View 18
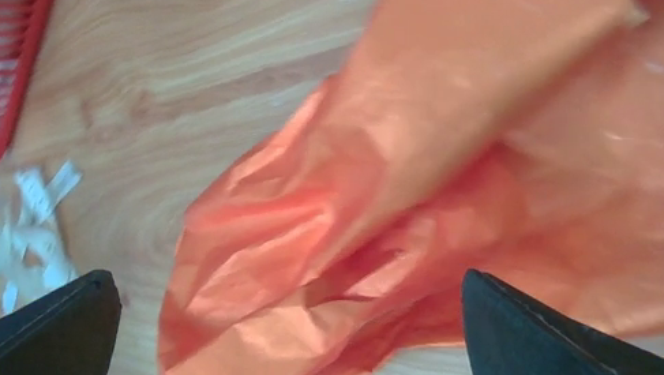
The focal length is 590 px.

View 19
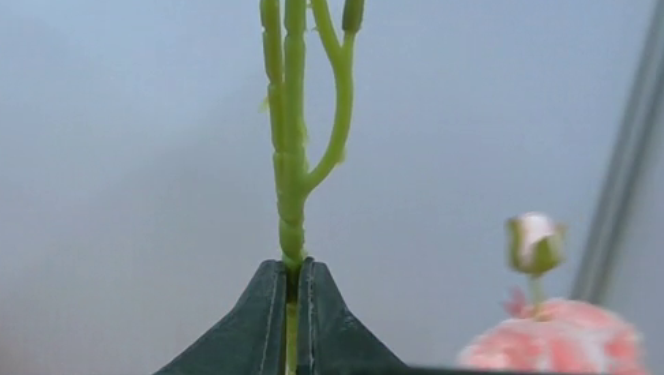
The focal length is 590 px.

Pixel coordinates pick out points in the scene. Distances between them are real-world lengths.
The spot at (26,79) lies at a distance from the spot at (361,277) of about 0.430m.
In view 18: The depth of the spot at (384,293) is 0.249m.
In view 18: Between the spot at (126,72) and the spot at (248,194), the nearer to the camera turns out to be the spot at (248,194).
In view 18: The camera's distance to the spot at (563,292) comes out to 0.216m.
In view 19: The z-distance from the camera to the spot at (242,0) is 0.599m.
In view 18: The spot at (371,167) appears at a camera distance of 0.212m.
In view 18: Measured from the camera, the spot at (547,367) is 0.097m away.
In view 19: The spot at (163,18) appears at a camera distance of 0.599m.
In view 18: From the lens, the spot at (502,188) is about 0.209m away.
